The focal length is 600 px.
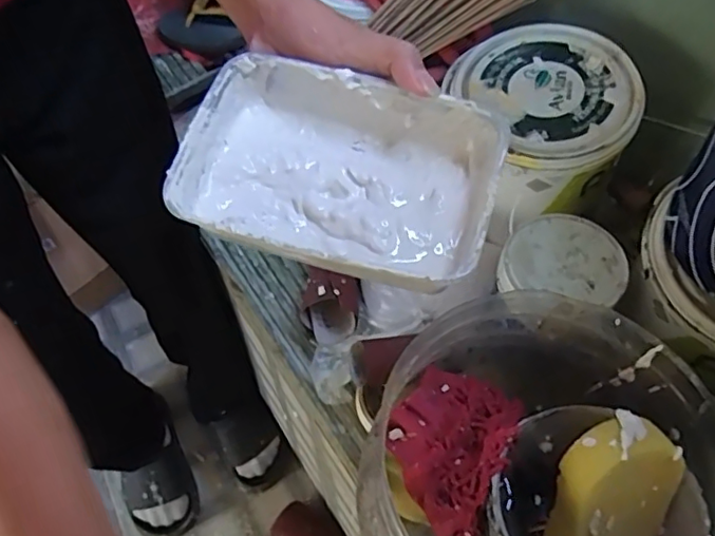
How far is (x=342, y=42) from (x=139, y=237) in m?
0.395

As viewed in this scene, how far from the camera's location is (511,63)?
0.597 m

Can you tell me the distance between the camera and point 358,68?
1.123 feet

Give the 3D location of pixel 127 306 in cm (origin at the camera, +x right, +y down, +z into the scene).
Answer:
(-47.8, 8.0, 125.5)

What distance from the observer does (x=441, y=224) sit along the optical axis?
0.341 meters

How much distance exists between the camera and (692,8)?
58.0 cm

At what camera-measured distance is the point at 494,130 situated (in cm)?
33.6

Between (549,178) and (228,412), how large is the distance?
0.739 meters

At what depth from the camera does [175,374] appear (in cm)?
113.3

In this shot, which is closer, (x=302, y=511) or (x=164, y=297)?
(x=164, y=297)

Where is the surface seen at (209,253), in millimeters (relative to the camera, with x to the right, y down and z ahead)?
(-175, -17, 717)

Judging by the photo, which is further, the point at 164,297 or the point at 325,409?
the point at 164,297

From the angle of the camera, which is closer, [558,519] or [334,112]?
[334,112]

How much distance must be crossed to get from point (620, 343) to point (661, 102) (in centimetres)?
31.2

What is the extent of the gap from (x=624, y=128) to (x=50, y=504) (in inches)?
20.79

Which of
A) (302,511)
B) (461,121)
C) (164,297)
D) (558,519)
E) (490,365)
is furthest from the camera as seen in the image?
(302,511)

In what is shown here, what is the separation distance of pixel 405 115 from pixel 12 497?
26.9 centimetres

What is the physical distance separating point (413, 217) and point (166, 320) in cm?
53.1

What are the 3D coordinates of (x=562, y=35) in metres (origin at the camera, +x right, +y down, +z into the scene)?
(0.203, -0.230, 0.598)

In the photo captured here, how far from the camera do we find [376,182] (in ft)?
1.154

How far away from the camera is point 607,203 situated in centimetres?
72.2

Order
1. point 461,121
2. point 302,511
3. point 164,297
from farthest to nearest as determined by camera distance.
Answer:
point 302,511 > point 164,297 > point 461,121

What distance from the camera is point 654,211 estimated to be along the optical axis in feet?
1.694
